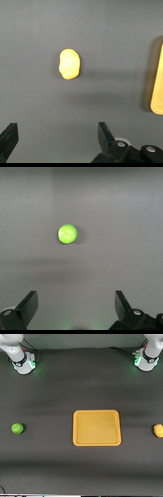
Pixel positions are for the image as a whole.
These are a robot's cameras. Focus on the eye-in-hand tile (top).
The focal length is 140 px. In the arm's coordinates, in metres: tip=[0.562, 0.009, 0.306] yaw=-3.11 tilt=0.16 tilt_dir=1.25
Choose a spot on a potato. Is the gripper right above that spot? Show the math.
Potato: pixel (69, 64)
Going straight down, the gripper lands at: (68, 77)
Gap right in the image ≈ 0.002 m
Gap up in the image ≈ 0.045 m
Image right, in the arm's axes = (cos(yaw), sin(yaw)) = (cos(-3.11), sin(-3.11)) = (-1.000, -0.032)
Image up, in the arm's axes = (-sin(yaw), cos(yaw)) = (0.032, -1.000)
Move = gap right × image right + gap up × image up = 0.002 × (-1.000, -0.032) + 0.045 × (0.032, -1.000) = (-0.001, -0.045) m
Target = tip + move = (0.562, 0.009) + (-0.001, -0.045) = (0.561, -0.036) m
Distance to move = √((-0.001)² + (-0.045)²) = 0.045 m
Lined up (within 0.02 m)? 0.045 ≥ 0.02, so no
